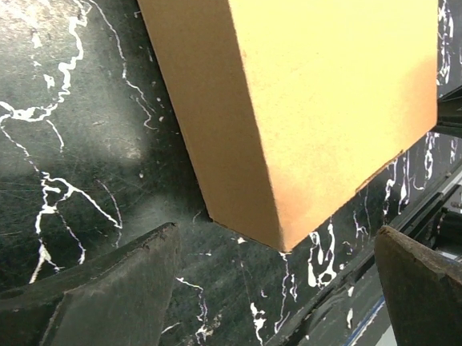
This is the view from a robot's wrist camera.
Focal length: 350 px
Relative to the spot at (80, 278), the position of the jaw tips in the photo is higher.
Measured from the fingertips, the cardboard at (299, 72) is 6.9 centimeters away.
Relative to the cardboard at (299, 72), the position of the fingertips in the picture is lower.
